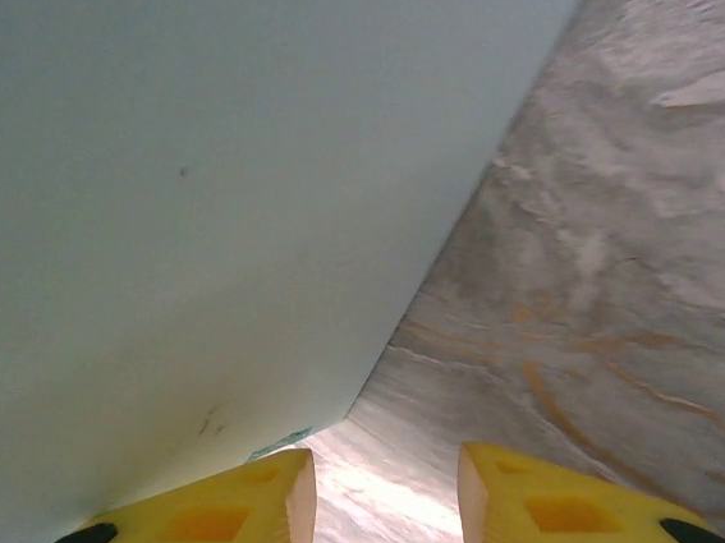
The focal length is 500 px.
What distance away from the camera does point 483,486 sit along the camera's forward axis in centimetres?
7.3

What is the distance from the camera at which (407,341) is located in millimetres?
123

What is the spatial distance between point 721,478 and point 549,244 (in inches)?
2.17

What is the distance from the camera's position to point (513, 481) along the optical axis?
7.3cm

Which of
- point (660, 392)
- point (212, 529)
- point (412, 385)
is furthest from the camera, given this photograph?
point (412, 385)

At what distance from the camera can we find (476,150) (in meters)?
0.104

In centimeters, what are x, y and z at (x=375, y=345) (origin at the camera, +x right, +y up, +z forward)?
(0.3, -1.8, 12.0)

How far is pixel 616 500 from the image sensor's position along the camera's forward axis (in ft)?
0.218

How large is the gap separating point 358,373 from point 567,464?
0.051 metres

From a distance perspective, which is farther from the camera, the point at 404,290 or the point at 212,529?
the point at 404,290

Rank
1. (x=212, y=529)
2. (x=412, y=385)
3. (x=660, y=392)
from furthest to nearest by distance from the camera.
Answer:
(x=412, y=385) → (x=660, y=392) → (x=212, y=529)

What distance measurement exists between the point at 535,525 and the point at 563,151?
0.252 ft

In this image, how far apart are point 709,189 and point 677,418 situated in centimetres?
4.5

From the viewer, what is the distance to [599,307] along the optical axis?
102 millimetres

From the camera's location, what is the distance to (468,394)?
114 millimetres

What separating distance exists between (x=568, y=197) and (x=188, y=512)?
0.092 m

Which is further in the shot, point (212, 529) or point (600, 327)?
point (600, 327)

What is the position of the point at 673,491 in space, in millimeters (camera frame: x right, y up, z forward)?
(61, -43, 94)

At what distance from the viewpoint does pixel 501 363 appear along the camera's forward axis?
11.1 centimetres

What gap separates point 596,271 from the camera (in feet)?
0.336

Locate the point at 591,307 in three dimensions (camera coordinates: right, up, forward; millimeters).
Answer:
(48, -8, 102)

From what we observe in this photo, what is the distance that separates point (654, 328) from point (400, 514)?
7.3 centimetres

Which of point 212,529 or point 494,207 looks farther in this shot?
point 494,207
